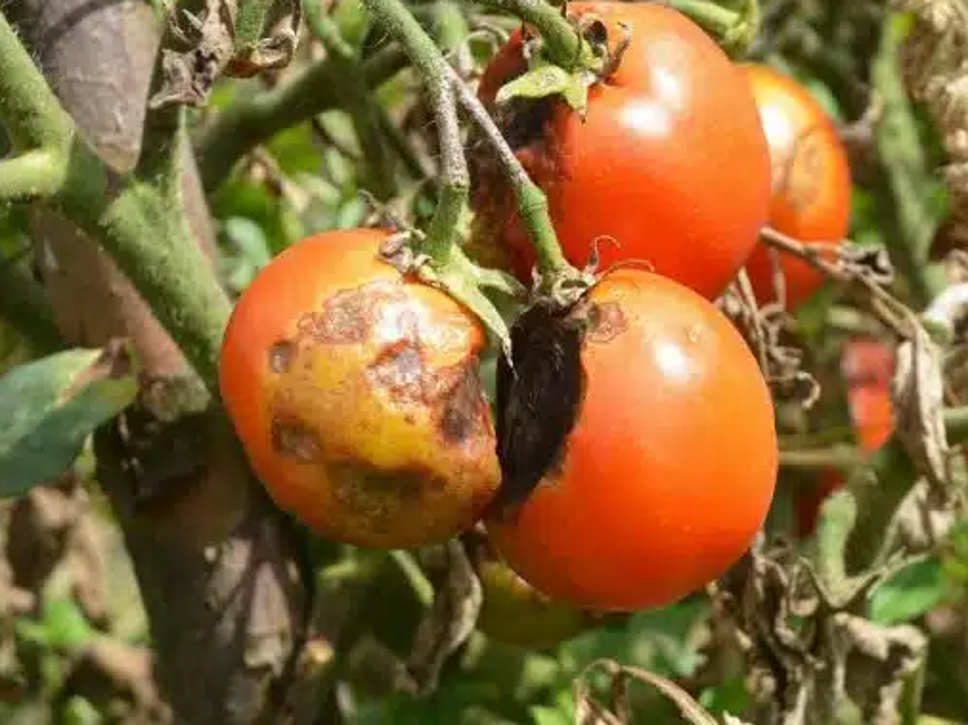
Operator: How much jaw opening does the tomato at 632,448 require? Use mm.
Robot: ~62 millimeters
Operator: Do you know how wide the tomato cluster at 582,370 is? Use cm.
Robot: ~11.9 centimeters
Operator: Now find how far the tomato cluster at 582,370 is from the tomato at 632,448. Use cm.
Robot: ~1.8 centimeters
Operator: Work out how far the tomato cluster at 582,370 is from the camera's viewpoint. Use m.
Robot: ~0.494 meters
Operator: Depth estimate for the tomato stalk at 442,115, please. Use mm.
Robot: ~486 millimeters
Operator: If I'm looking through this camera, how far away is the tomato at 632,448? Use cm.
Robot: ~48.9 centimeters
